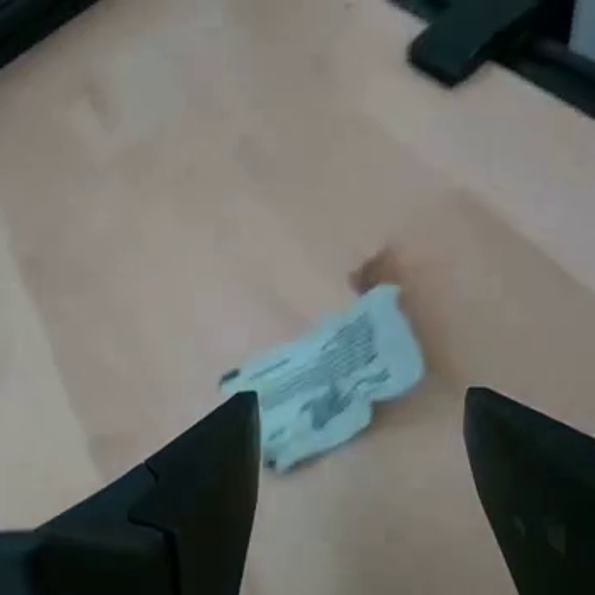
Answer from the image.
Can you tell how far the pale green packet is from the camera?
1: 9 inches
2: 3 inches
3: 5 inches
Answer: 3
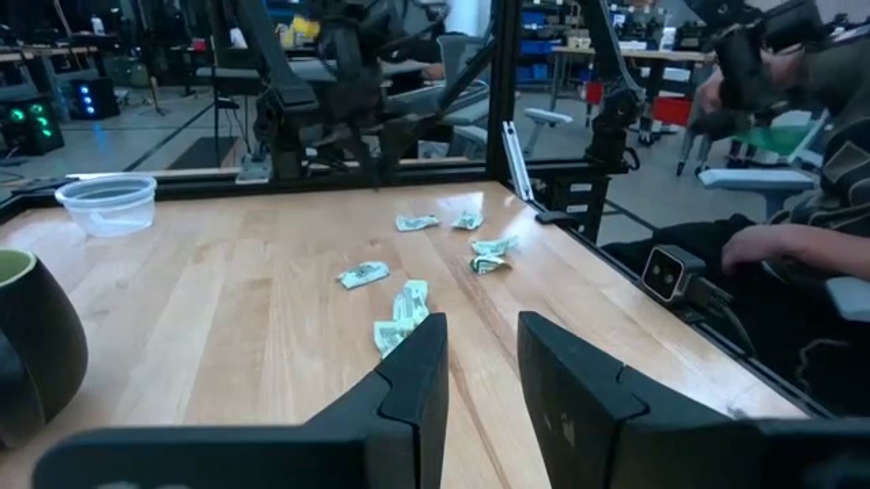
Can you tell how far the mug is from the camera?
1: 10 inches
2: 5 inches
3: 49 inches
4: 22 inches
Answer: 1
